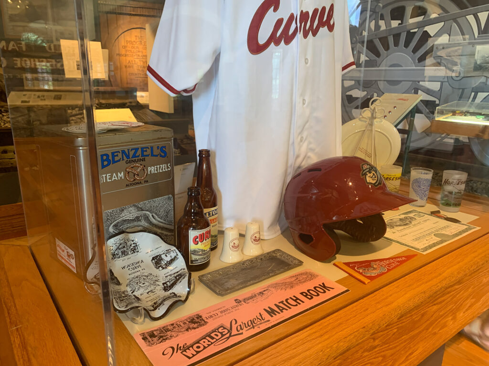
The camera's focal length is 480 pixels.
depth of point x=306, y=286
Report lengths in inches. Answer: 40.1
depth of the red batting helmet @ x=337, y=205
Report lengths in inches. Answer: 42.6
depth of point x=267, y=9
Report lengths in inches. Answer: 44.3
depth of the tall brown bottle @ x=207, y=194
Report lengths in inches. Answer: 45.2
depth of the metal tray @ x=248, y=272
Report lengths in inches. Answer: 41.8
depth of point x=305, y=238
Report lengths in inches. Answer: 45.2
